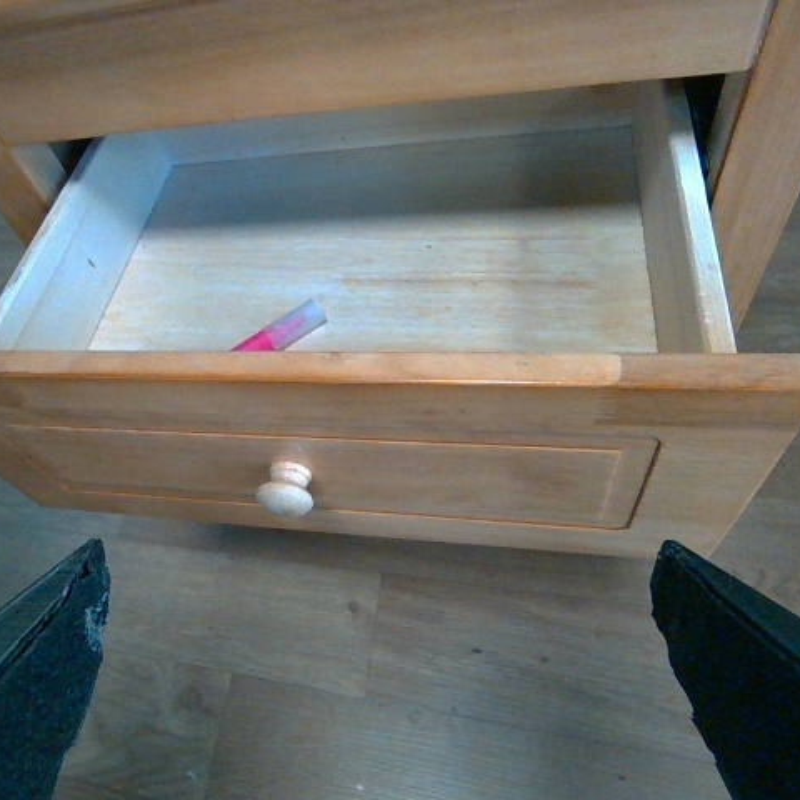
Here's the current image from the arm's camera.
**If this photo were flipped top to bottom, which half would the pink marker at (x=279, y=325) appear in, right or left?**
Left

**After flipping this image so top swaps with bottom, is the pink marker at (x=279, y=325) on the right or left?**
Left

